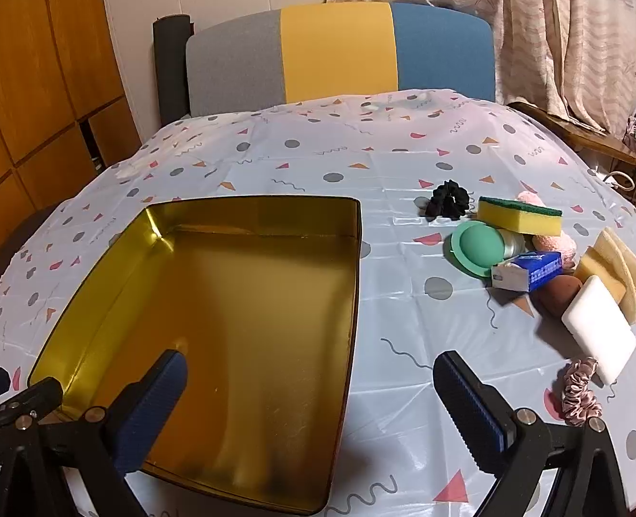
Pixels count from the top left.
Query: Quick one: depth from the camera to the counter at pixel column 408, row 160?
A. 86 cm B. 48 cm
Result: B. 48 cm
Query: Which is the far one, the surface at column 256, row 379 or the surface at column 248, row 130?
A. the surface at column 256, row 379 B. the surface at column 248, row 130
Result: B. the surface at column 248, row 130
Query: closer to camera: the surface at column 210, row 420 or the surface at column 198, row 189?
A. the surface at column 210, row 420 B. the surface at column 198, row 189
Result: A. the surface at column 210, row 420
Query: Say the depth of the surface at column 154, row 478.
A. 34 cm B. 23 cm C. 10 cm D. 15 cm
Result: D. 15 cm
